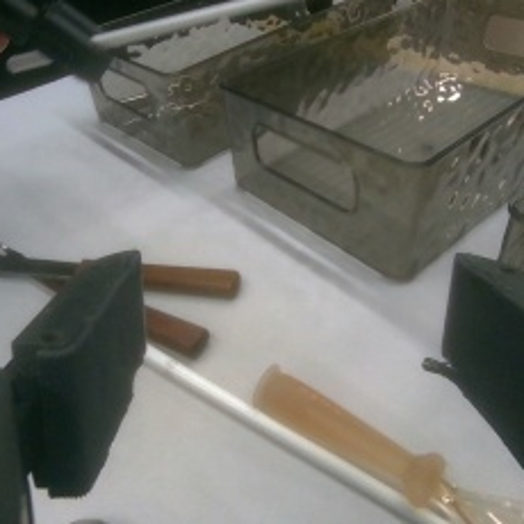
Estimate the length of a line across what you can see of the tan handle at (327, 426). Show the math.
Physical size ≈ 8.3 cm
Opposite edges: (256, 388), (446, 491)
Size in pixels = √((446 - 256)² + (491 - 388)²) = 216 px
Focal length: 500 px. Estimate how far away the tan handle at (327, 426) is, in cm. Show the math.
Distance = focal length · physical size / size in pixels = 500 · 8.3 / 216 = 19.2 cm
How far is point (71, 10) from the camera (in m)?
0.281
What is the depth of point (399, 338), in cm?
24.5
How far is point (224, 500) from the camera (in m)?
0.194
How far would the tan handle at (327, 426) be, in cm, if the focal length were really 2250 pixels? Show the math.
Distance = focal length · physical size / size in pixels = 2250 · 8.3 / 216 = 86.5 cm
